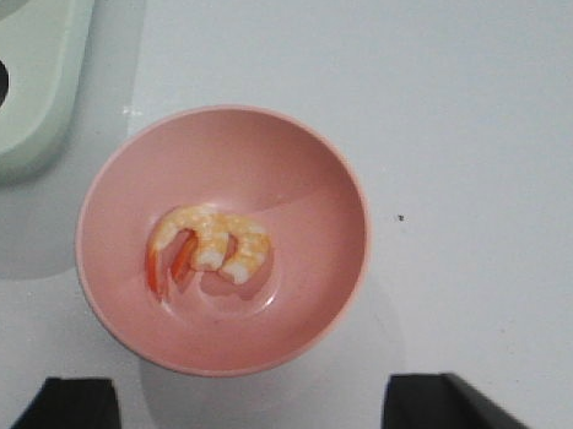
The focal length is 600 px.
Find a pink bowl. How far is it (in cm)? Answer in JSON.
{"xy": [248, 161], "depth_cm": 31.8}
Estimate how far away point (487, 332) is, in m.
0.309
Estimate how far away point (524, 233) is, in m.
0.328
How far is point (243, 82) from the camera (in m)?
0.377
